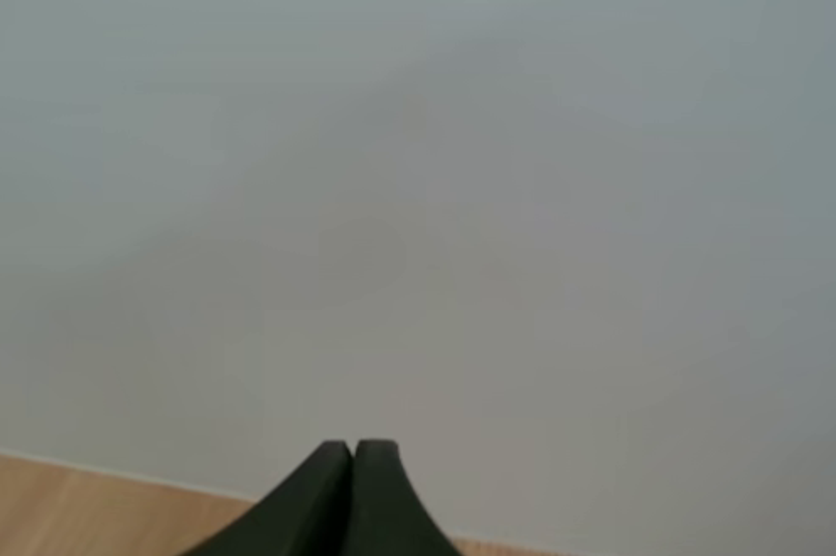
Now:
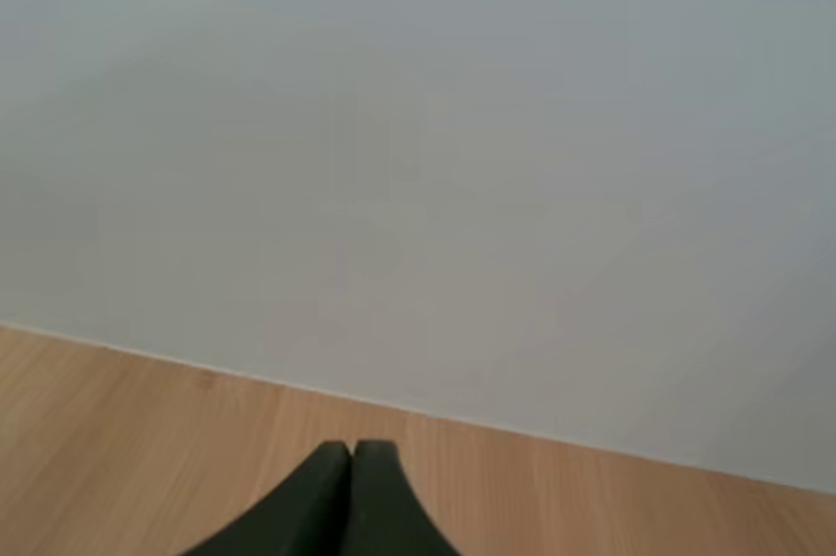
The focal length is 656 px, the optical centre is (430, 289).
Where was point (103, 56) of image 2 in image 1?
[137, 229]
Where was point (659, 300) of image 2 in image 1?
[731, 431]
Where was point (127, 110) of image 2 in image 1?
[164, 276]
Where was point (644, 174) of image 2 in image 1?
[703, 311]
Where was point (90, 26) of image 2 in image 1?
[121, 204]
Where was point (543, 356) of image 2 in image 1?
[606, 486]
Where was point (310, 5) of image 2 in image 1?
[330, 172]
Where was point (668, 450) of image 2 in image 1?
out of view
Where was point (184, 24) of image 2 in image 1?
[209, 197]
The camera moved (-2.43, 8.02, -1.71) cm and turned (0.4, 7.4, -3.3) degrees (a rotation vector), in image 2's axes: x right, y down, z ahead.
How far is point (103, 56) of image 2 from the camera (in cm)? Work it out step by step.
Same point in image 1: (137, 229)
Lens distortion: small
Without the rotation = (137, 229) rotated by (-0.4, -7.4, 3.3) degrees = (33, 209)
Shift in y = 209 - 56 = 153 px
Pixels from centre = 209 - 289 = -80 px
Depth = (focal length * move down - pixels from centre * move ahead) / shift = (656 * 8.02 - (-80) * (-1.71)) / 153 = (5261.12 - 136.8) / 153 = 5124.32 / 153 = 33.5 cm
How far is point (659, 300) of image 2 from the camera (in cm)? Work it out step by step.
Same point in image 1: (731, 431)
Lens distortion: small
Without the rotation = (731, 431) rotated by (-0.4, -7.4, 3.3) degrees = (626, 443)
Shift in y = 443 - 300 = 143 px
Pixels from centre = 443 - 289 = 154 px
Depth = (focal length * move down - pixels from centre * move ahead) / shift = (656 * 8.02 - 154 * (-1.71)) / 143 = (5261.12 - (-263.34)) / 143 = 5524.46 / 143 = 38.6 cm
